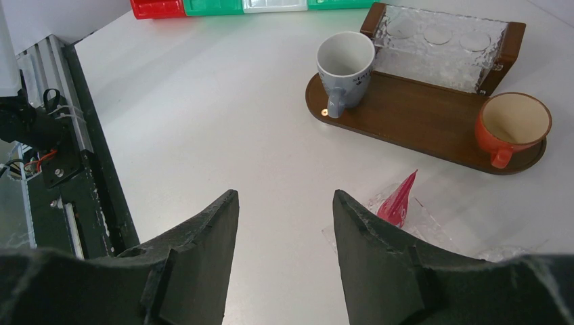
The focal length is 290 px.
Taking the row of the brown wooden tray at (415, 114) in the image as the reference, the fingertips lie below it.
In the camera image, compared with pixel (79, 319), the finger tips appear higher.
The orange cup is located 31.1cm from the end effector's fingertips.
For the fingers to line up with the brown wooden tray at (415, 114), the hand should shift 17.2cm right.
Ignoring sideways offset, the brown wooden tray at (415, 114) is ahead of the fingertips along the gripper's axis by 21.5cm.
